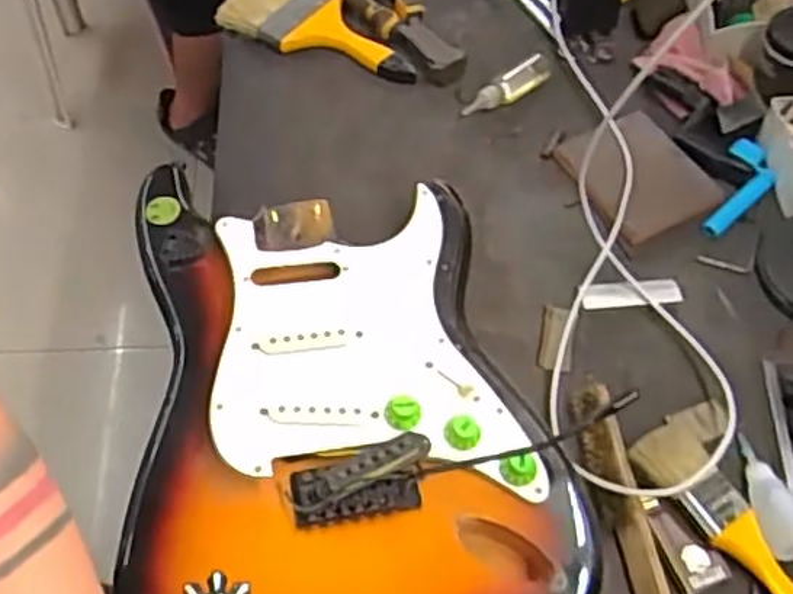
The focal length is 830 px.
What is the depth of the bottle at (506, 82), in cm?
81.2
